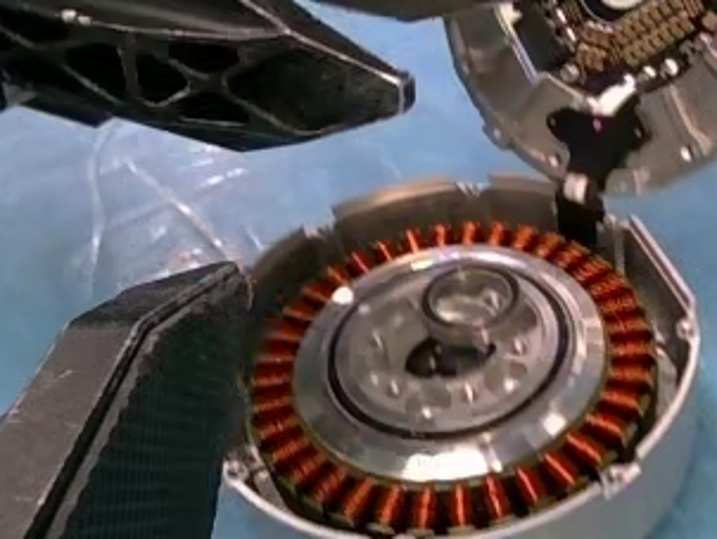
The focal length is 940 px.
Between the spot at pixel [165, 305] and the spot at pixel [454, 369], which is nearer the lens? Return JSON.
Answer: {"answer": "spot at pixel [165, 305]"}
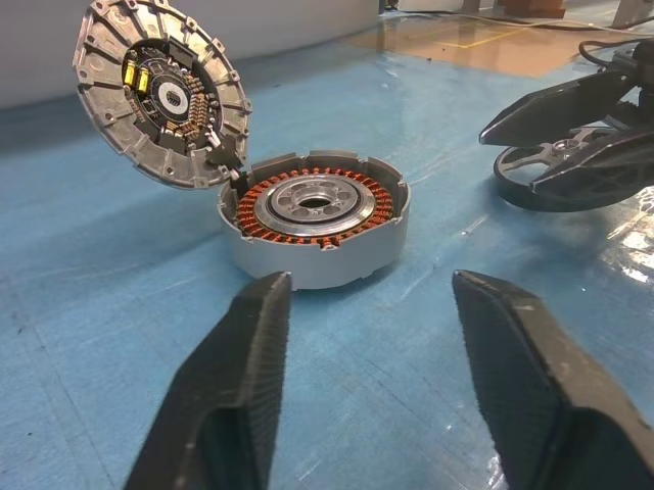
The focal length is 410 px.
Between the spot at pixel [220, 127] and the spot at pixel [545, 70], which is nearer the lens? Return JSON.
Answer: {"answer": "spot at pixel [220, 127]"}
